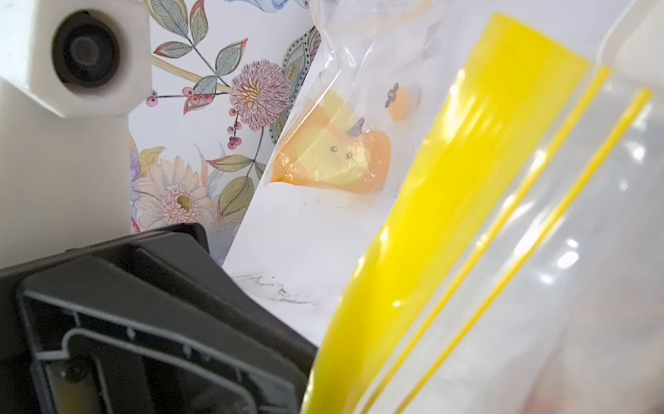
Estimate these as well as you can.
Which has the larger distance to the camera, the surface at (16, 231) or the surface at (207, 159)?
The surface at (207, 159)
Give me the depth of the surface at (134, 103). I need it in cm.
About 13.8 centimetres
The surface at (242, 153) vs the surface at (128, 76): is the first one farther from the camera? Yes or no?
Yes
Checking: how far is the surface at (392, 124) from my camera right now (cm)?
About 42.4 centimetres
